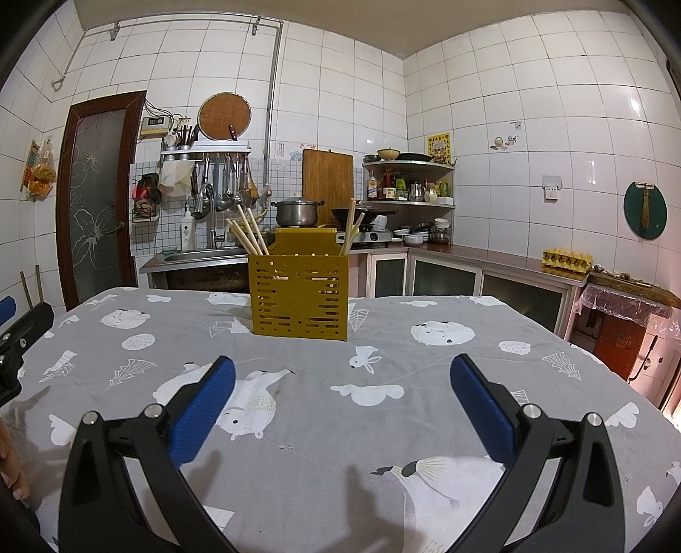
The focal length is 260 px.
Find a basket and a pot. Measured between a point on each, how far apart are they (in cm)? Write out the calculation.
Basket: at (299, 285), depth ≈ 38.4 cm
Pot: at (294, 212), depth ≈ 143.0 cm
Gap across the image ≈ 43.8 cm
Depth gap = 143.0 − 38.4 = 104.6 cm
Total distance = √(gap across the image² + depth gap²) = √(43.8² + 104.6²) = 113.4 cm
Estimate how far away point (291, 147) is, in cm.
170.3
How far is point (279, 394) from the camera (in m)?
0.26
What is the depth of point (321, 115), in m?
1.76
